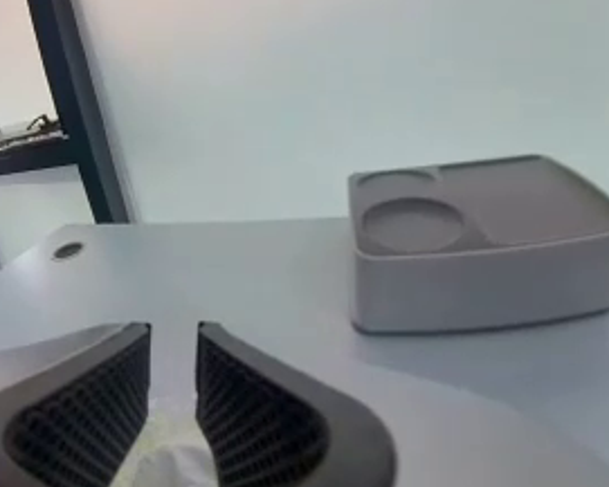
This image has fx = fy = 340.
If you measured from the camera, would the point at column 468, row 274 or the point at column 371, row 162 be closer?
The point at column 468, row 274
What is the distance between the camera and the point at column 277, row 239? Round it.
52 cm
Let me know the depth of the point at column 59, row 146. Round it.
83 cm
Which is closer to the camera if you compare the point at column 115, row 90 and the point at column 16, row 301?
The point at column 16, row 301
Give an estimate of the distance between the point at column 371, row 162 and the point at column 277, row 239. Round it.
47 cm
